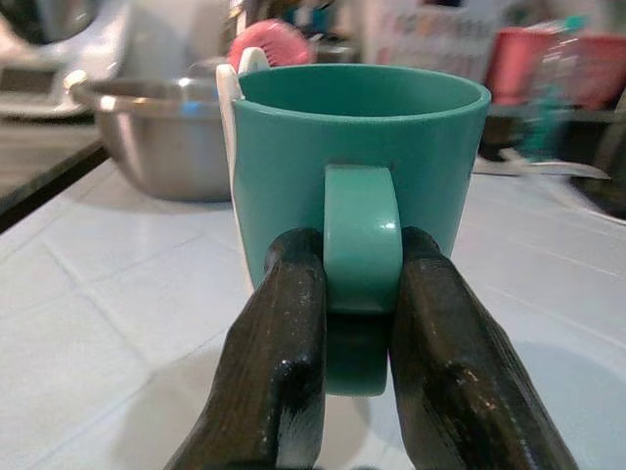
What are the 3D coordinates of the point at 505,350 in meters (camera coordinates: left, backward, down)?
(-0.030, -0.061, 0.019)

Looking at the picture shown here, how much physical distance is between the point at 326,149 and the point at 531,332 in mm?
215

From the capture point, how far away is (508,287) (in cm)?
28.6

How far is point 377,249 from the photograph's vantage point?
7.3cm

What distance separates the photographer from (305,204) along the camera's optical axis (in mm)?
101

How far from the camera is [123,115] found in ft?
1.17

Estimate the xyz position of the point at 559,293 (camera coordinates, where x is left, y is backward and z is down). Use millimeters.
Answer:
(-180, -284, 46)

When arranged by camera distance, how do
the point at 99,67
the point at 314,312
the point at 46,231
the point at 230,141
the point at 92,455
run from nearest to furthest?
the point at 314,312, the point at 230,141, the point at 92,455, the point at 46,231, the point at 99,67

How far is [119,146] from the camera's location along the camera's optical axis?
15.47 inches

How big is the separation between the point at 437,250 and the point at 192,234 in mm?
276

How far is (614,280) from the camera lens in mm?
306

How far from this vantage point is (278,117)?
9.4cm

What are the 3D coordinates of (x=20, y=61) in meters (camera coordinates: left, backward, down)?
(0.504, -0.692, -0.291)

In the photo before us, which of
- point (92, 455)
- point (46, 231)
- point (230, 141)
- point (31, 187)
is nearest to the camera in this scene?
point (230, 141)

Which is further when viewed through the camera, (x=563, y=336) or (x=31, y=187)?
(x=31, y=187)

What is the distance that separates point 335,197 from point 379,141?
0.02 m

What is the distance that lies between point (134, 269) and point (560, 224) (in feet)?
1.30

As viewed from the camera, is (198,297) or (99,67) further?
(99,67)

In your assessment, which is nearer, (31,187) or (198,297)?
(198,297)

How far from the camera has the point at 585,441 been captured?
6.88 inches

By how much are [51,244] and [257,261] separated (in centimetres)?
24.9

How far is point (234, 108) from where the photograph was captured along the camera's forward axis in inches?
4.07

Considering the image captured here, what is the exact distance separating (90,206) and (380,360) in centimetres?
36.5
